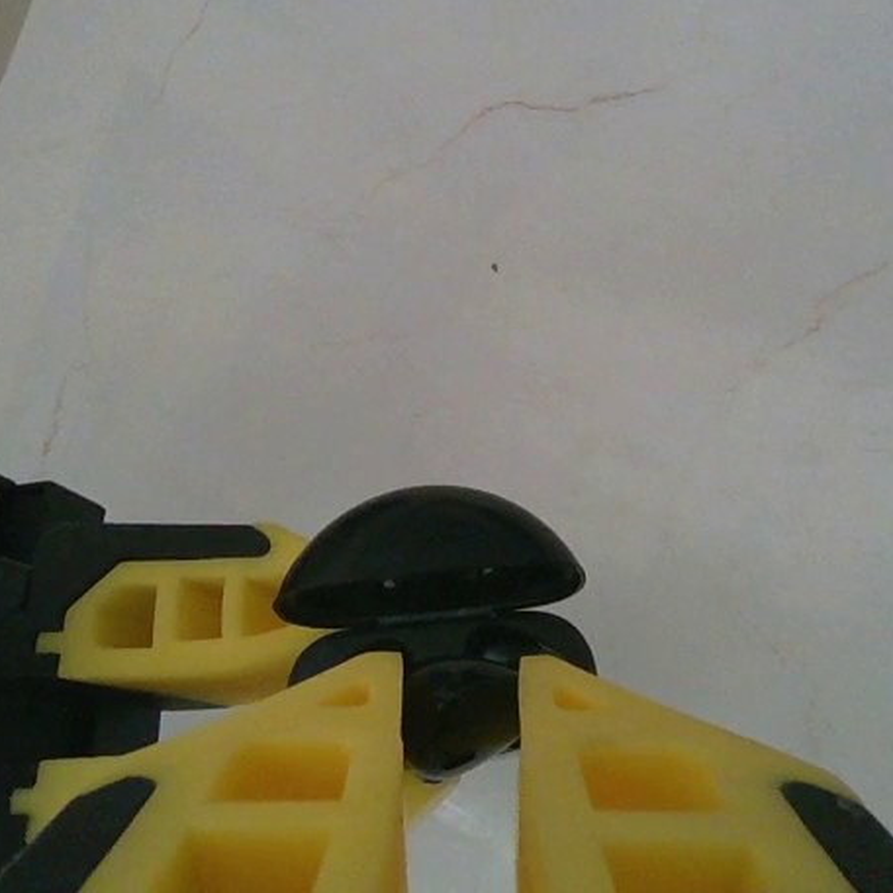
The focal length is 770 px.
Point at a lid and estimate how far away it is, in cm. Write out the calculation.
Location: (433, 549)
Endpoints: (292, 566), (557, 538)
Apparent size = sqrt((557 - 292)^2 + (566 - 538)^2) = 266 px
Real size ≈ 4.0 cm
Depth = focal length * real size / apparent size = 770 * 4.0 / 266 = 11.6 cm
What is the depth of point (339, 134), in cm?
35.3
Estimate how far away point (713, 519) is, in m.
0.24
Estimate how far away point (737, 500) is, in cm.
23.7
